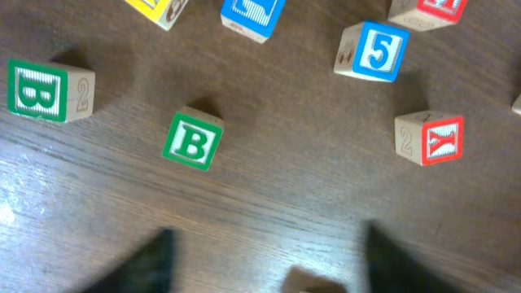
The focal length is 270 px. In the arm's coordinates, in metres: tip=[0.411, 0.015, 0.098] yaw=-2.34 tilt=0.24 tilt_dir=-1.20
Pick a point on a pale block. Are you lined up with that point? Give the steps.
Pale block: pixel (427, 129)
Going straight down, the gripper lands at: (245, 157)
Offset right in the image ≈ 0.120 m
Offset up in the image ≈ 0.026 m
Image right, in the arm's axes = (cos(yaw), sin(yaw)) = (cos(-2.34), sin(-2.34)) = (-0.696, -0.718)
Image up, in the arm's axes = (-sin(yaw), cos(yaw)) = (0.718, -0.696)
Move = offset right * image right + offset up * image up = 0.120 * (-0.696, -0.718) + 0.026 * (0.718, -0.696) = (-0.065, -0.104) m
Goal = tip + move = (0.411, 0.015) + (-0.065, -0.104) = (0.346, -0.089) m
Distance to move = sqrt((-0.065)^2 + (-0.104)^2) = 0.123 m
Lined up (within 0.02 m)? 0.123 >= 0.02, so no
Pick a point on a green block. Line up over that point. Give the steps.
Green block: pixel (196, 129)
Going straight down, the gripper lands at: (245, 157)
Offset right in the image ≈ -0.031 m
Offset up in the image ≈ 0.027 m
Image right, in the arm's axes = (cos(yaw), sin(yaw)) = (cos(-2.34), sin(-2.34)) = (-0.696, -0.718)
Image up, in the arm's axes = (-sin(yaw), cos(yaw)) = (0.718, -0.696)
Move = offset right * image right + offset up * image up = -0.031 * (-0.696, -0.718) + 0.027 * (0.718, -0.696) = (0.041, 0.003) m
Goal = tip + move = (0.411, 0.015) + (0.041, 0.003) = (0.452, 0.018) m
Distance to move = sqrt(0.041^2 + 0.003^2) = 0.041 m
Lined up already (within 0.02 m)? 0.041 >= 0.02, so no
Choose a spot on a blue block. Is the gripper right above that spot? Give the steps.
Blue block: pixel (256, 13)
Going straight down, the gripper lands at: (245, 157)
Offset right in the image ≈ 0.004 m
Offset up in the image ≈ 0.092 m
Image right, in the arm's axes = (cos(yaw), sin(yaw)) = (cos(-2.34), sin(-2.34)) = (-0.696, -0.718)
Image up, in the arm's axes = (-sin(yaw), cos(yaw)) = (0.718, -0.696)
Move = offset right * image right + offset up * image up = 0.004 * (-0.696, -0.718) + 0.092 * (0.718, -0.696) = (0.063, -0.067) m
Goal = tip + move = (0.411, 0.015) + (0.063, -0.067) = (0.474, -0.052) m
Distance to move = sqrt(0.063^2 + (-0.067)^2) = 0.092 m
Lined up (within 0.02 m)? 0.092 >= 0.02, so no
